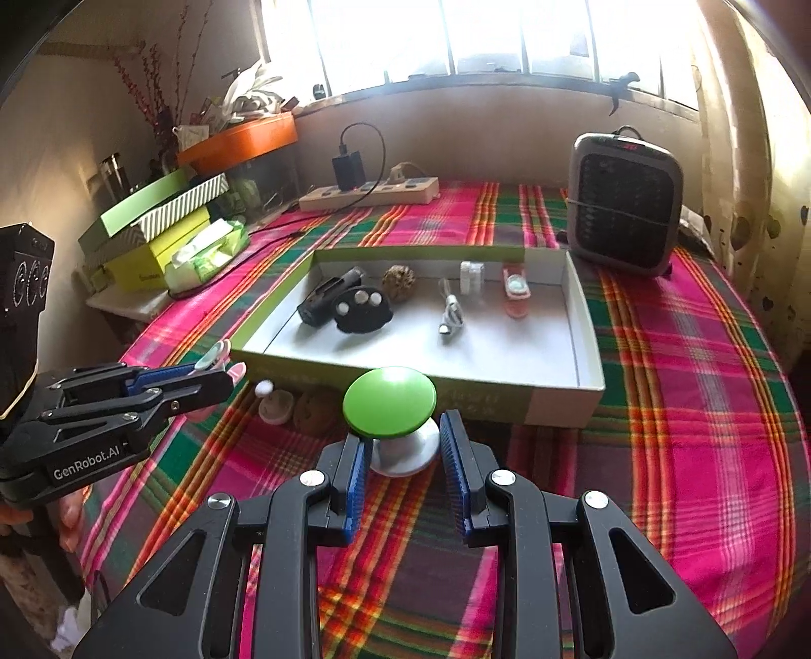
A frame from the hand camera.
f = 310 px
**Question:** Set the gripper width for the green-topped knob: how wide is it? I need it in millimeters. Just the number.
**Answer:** 32

